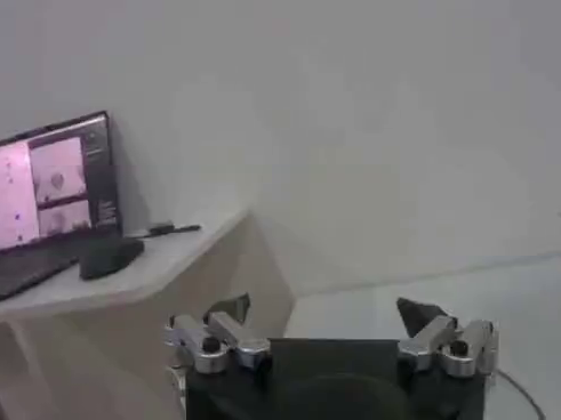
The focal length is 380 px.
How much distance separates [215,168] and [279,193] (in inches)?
5.28

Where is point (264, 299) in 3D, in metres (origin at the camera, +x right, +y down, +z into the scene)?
(-0.031, 0.183, 0.773)

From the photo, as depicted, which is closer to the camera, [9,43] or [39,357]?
[9,43]

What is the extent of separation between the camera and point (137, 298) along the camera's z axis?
42.5 centimetres

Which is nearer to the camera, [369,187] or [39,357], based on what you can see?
[369,187]

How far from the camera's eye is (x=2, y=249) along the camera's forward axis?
81.8 cm

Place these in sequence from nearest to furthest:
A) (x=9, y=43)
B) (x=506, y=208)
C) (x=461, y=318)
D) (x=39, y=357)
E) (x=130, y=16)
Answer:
(x=461, y=318)
(x=506, y=208)
(x=130, y=16)
(x=9, y=43)
(x=39, y=357)

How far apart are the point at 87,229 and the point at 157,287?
1.310 feet

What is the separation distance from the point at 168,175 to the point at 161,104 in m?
0.14

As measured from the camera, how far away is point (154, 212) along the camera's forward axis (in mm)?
791

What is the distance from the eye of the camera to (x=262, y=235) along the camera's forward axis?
74.6 cm

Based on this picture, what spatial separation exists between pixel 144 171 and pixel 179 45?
25.2 centimetres

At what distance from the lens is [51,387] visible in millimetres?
944

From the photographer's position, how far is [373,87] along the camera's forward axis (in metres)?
0.64

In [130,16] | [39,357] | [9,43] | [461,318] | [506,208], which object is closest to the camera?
[461,318]

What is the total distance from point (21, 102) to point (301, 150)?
23.26 inches

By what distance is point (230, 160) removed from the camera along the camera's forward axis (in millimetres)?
731

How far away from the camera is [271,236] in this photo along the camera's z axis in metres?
0.74

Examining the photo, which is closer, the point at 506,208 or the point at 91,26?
the point at 506,208

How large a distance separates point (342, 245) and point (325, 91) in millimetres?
284

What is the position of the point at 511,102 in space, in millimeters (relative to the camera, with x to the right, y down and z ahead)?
(383, -179, 597)

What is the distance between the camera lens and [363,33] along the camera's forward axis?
0.63 m

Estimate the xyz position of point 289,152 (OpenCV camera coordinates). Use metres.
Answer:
(0.018, -0.106, 0.701)
